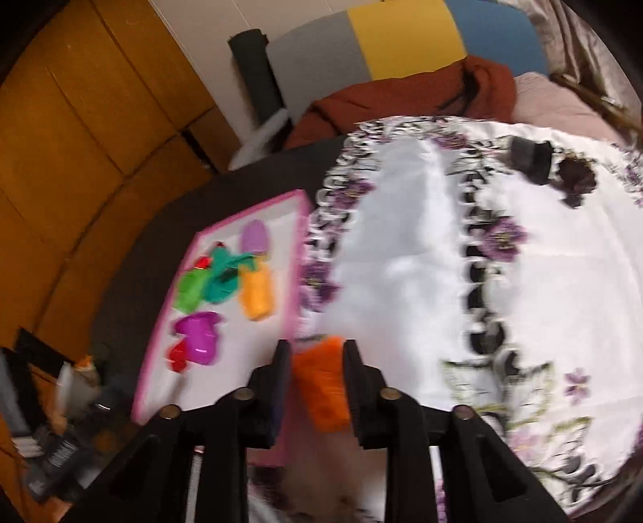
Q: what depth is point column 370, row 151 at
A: I'd say 342 mm.
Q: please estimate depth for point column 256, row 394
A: Around 81 mm.
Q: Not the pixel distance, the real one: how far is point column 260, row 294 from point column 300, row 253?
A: 62 mm
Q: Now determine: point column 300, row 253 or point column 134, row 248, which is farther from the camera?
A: Point column 134, row 248 is the more distant one.
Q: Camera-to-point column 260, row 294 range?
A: 230 mm.
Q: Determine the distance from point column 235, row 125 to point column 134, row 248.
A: 1021 mm or so.
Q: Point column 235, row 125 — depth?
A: Point column 235, row 125 sits about 1203 mm away.
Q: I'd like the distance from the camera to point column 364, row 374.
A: 94 mm from the camera.
